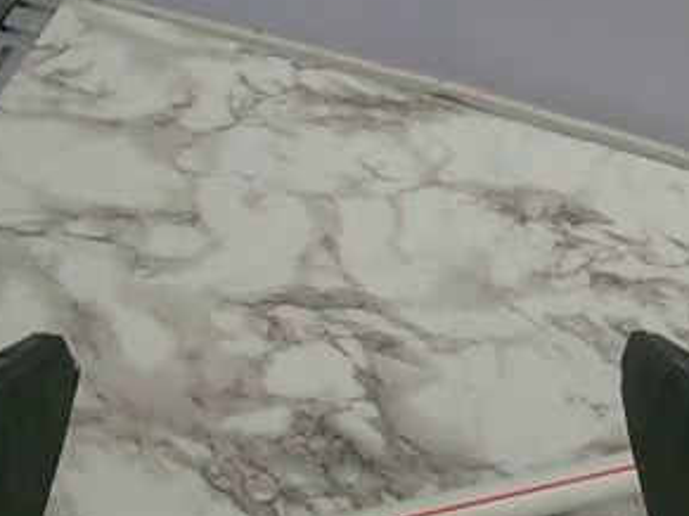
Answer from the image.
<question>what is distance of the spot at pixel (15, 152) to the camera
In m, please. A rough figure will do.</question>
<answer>0.62 metres.</answer>
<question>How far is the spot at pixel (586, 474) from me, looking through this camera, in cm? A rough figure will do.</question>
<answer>51 centimetres.</answer>
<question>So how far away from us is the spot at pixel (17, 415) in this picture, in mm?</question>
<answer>131 millimetres.</answer>
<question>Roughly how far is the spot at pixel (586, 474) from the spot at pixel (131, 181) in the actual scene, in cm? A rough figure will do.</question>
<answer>34 centimetres.</answer>
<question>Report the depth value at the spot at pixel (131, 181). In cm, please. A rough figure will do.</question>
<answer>62 centimetres.</answer>
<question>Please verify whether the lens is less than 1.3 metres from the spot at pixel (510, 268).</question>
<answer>Yes.</answer>
